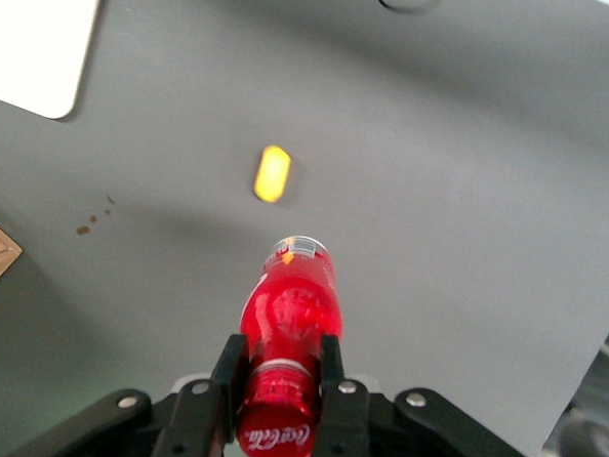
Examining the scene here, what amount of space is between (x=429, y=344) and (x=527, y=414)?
22.6 cm

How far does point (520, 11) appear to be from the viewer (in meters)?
0.557

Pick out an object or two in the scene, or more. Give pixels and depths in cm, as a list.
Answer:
- lemon [272, 173]: 57.1 cm
- bottle [288, 329]: 14.9 cm

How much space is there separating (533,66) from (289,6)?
0.368 meters

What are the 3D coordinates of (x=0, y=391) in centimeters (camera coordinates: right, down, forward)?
(-54.8, 29.5, 70.9)

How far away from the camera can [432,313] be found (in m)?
0.659

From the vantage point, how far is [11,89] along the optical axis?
0.594m

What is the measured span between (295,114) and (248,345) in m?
0.496

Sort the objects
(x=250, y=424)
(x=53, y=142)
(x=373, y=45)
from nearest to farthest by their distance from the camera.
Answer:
(x=250, y=424)
(x=373, y=45)
(x=53, y=142)

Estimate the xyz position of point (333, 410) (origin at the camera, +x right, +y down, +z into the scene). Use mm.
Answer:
(7, 45, 98)

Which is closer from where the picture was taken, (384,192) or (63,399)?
(384,192)

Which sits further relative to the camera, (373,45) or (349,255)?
(349,255)

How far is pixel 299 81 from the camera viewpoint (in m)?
0.584

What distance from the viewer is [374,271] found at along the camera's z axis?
64.5 centimetres

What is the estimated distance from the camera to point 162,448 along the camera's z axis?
0.080m

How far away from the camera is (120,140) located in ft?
1.996

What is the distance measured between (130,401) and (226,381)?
0.087 ft

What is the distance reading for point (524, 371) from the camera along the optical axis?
67.9 cm
